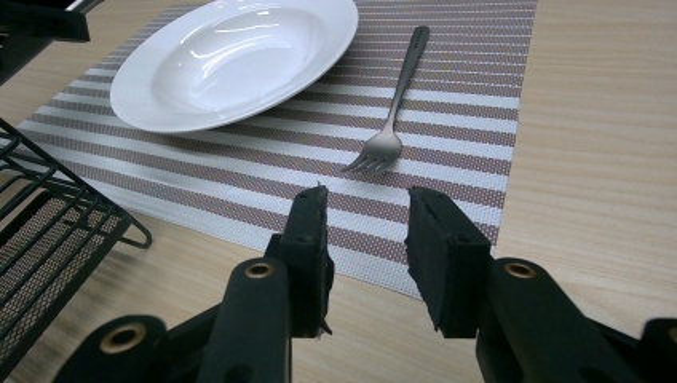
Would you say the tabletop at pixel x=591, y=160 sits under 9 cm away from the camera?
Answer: No.
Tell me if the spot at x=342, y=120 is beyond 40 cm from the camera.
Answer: No.
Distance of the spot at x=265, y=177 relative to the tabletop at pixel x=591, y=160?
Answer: 19.0 cm.
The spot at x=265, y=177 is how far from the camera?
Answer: 23.0 cm.
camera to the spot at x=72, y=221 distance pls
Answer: 23.5 cm.
